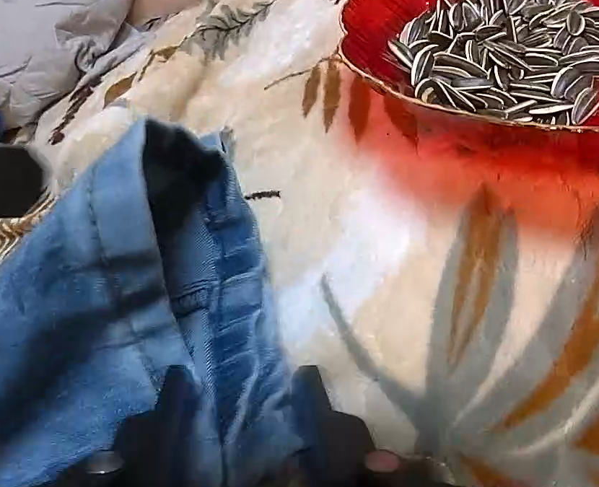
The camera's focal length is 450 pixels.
(1) What's the depth of pixel column 518, row 46 in this frame?
Solution: Pixel column 518, row 46 sits about 17.4 centimetres away.
(2) How far is pixel column 597, row 237 from me, looking through this camera?
Solution: That's 11.5 centimetres.
(3) From the camera's point of view, which is nearer: pixel column 184, row 81 or pixel column 67, row 145?
Solution: pixel column 67, row 145
(4) Does the gap between the lens and pixel column 167, row 402 exceed 5.8 centimetres? Yes or no?
Solution: yes
(5) How far is pixel column 299, row 233 located from pixel column 597, row 237?
Solution: ~10.7 centimetres
(6) So how far away from us is pixel column 299, row 233 in this picture?
Solution: I'd say 16.9 centimetres.
(7) Find the depth of pixel column 567, row 37.
Solution: The depth is 16.6 centimetres.
(8) So how far is pixel column 184, row 81 from pixel column 567, row 37?
Solution: Close to 23.6 centimetres.
